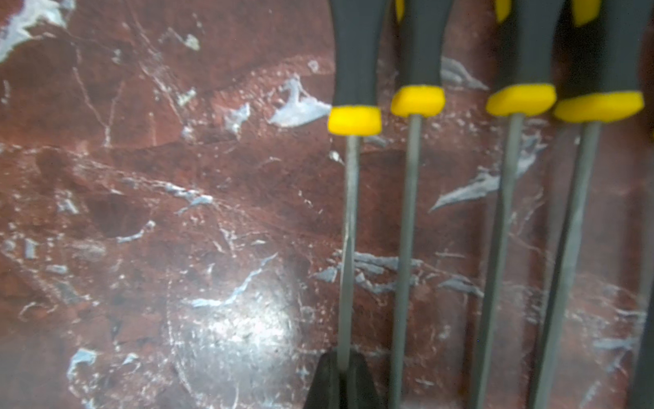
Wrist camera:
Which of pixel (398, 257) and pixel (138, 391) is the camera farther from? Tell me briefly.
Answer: Ranking pixel (398, 257) and pixel (138, 391) by depth, the farther comes out as pixel (138, 391).
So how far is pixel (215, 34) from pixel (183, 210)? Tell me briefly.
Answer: The 3D distance between pixel (215, 34) and pixel (183, 210) comes to 0.05 m.
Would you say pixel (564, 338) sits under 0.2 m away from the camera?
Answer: Yes.
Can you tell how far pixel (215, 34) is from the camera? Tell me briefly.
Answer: Pixel (215, 34) appears at a camera distance of 0.09 m.
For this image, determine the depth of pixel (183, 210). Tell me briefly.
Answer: The depth of pixel (183, 210) is 0.10 m.
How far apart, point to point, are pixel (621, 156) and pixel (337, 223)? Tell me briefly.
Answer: The direct distance between pixel (621, 156) and pixel (337, 223) works out to 0.09 m.
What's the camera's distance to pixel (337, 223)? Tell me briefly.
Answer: The depth of pixel (337, 223) is 0.09 m.
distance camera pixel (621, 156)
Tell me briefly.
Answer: The distance between the lens and pixel (621, 156) is 0.08 m.
